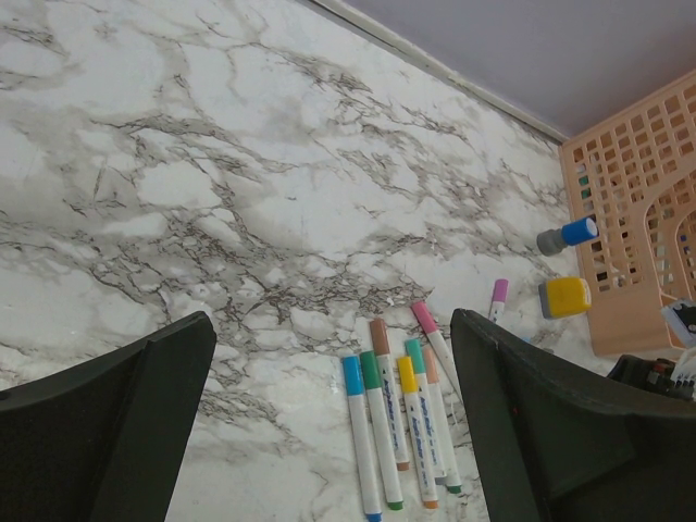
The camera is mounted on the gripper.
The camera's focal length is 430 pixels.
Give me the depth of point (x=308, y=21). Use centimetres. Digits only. 44.2
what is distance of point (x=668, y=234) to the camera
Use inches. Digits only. 22.3
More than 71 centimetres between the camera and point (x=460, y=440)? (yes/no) no
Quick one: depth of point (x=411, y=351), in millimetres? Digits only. 378
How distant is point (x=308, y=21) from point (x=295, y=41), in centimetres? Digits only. 3.8
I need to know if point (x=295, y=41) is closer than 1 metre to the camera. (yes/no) yes
